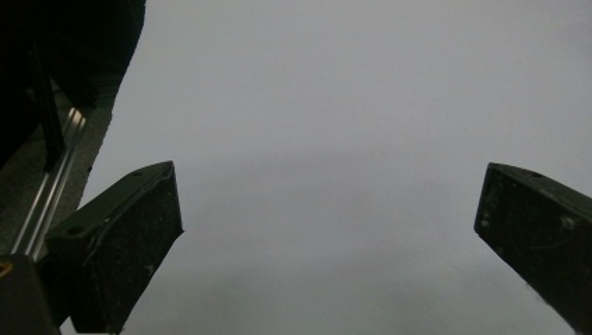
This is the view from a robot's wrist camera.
Comparing point column 267, row 122 with point column 500, row 60, the object at greater depth is point column 500, row 60.
Point column 171, row 94 lies at a distance from point column 134, row 148 of about 5.7 centimetres.
Between point column 450, row 177 and point column 367, row 127, the one that lies farther from the camera is point column 367, row 127.
Relative to the camera, point column 134, row 148 sits at a depth of 20.2 centimetres.
